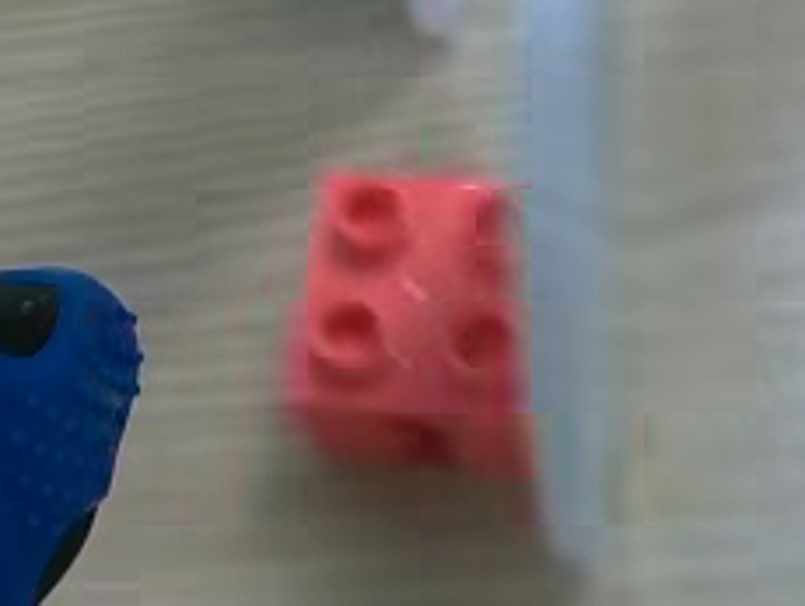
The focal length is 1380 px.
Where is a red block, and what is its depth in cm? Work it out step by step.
Position in the image: (404, 324)
Endpoints: (404, 463), (424, 177)
Size in pixels = √((424 − 404)² + (463 − 177)²) = 287 px
Actual size ≈ 3.7 cm
Depth = focal length × actual size ÷ size in pixels = 1380 × 3.7 ÷ 287 = 17.8 cm
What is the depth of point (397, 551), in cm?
18.0
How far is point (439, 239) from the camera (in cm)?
17.4
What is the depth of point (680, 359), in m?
0.189
